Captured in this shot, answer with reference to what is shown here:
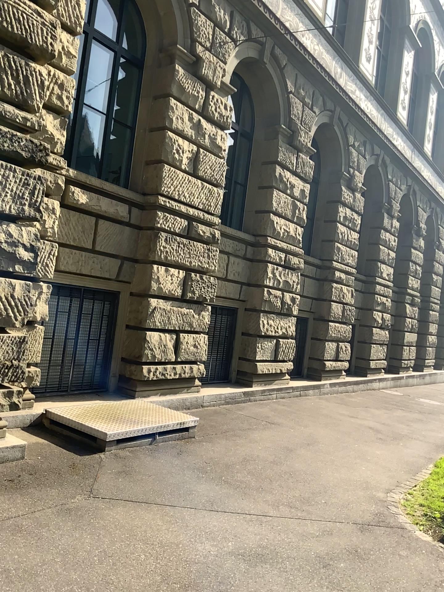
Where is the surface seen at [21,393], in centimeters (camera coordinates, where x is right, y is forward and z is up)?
(-192, 472, -99)

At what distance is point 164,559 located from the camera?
10.3ft

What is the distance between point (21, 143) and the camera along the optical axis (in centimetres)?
450

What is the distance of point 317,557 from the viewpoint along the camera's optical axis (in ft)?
11.1

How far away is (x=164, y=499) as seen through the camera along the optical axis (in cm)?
400

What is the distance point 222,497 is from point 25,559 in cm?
173

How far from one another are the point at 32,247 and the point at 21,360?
1.08m

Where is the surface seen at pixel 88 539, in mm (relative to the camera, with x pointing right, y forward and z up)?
(-884, 3266, -1653)

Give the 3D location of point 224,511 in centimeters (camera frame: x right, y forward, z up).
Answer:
(3, 396, -178)

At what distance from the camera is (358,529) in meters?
3.84

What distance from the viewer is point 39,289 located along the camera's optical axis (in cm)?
475

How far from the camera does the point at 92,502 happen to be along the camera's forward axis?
3.81m

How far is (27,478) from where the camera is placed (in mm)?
4039

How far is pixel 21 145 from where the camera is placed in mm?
4492
